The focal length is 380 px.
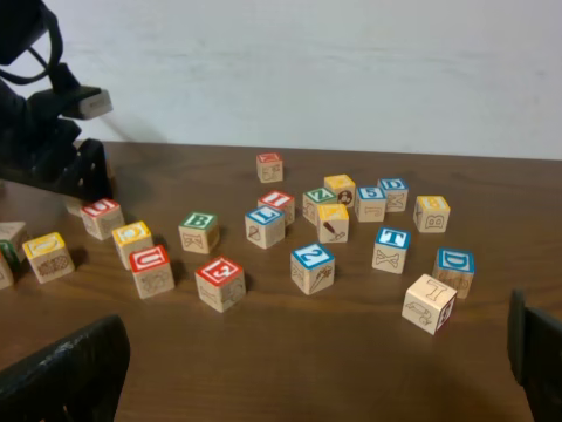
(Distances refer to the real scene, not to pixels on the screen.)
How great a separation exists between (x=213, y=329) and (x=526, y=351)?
0.26 meters

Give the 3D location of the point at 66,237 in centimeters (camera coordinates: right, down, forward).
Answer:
(-22.9, 2.8, 42.7)

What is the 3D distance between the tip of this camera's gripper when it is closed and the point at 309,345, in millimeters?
211

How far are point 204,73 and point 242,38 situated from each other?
80mm

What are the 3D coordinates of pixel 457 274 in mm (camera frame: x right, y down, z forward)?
(152, 55, 316)

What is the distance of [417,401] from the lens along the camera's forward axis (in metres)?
0.25

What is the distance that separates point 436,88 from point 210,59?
13.29 inches

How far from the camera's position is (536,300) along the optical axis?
32.2cm

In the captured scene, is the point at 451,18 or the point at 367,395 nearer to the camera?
the point at 367,395

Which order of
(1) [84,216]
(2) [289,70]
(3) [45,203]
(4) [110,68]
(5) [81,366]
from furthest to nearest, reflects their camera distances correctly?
(4) [110,68] > (2) [289,70] > (3) [45,203] > (1) [84,216] > (5) [81,366]

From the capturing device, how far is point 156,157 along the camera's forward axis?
601 millimetres

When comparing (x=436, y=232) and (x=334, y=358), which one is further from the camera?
(x=436, y=232)

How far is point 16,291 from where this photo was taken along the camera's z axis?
35.8 cm

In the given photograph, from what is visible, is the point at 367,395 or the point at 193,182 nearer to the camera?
the point at 367,395

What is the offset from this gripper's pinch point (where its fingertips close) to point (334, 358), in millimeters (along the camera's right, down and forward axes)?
(32, 76, 188)

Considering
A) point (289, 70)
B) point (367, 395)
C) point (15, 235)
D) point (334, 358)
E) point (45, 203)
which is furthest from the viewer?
point (289, 70)

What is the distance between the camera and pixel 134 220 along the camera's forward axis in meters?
0.45

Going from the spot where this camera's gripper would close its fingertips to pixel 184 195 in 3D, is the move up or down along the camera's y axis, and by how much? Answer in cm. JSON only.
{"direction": "up", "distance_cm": 5.5}

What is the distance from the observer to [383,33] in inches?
20.36

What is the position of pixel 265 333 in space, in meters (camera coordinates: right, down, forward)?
(-0.012, 0.097, 0.305)

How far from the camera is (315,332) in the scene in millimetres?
303

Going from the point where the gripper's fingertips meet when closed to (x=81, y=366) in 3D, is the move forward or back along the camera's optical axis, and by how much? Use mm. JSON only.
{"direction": "back", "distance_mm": 17}

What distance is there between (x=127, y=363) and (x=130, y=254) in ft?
0.87

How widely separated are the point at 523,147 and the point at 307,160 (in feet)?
1.13

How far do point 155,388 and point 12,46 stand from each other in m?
0.31

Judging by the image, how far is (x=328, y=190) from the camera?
0.44m

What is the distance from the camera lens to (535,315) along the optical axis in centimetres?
8.1
